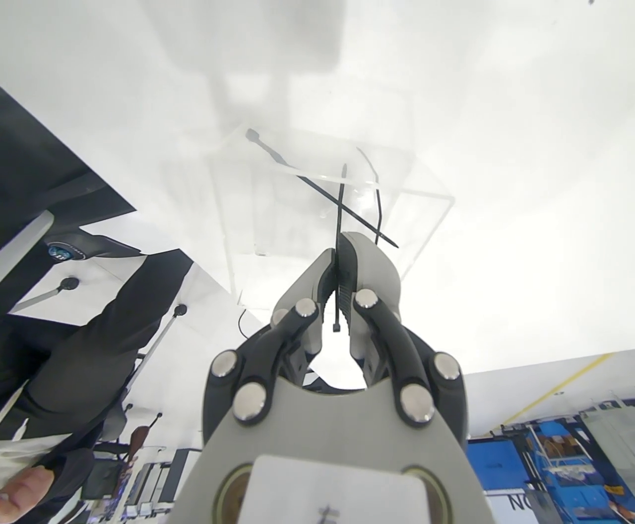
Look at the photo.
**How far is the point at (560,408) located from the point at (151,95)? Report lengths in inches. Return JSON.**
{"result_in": 217.9}

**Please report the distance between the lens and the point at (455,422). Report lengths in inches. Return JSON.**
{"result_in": 2.2}

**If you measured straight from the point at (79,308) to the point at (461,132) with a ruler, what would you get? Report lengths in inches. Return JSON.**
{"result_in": 76.9}

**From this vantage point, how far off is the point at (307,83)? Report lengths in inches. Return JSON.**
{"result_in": 3.7}

